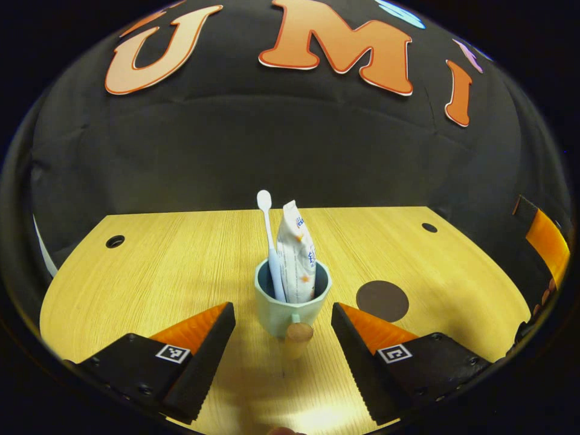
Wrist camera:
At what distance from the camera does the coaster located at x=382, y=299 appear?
259 millimetres
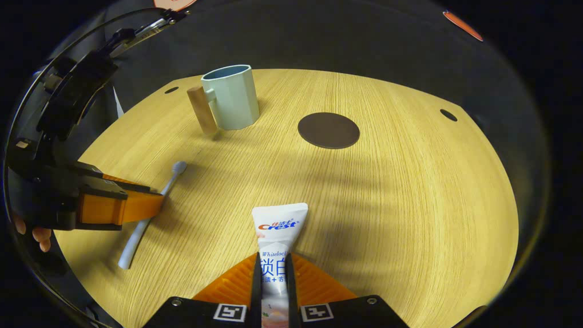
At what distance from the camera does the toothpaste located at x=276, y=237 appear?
135 millimetres
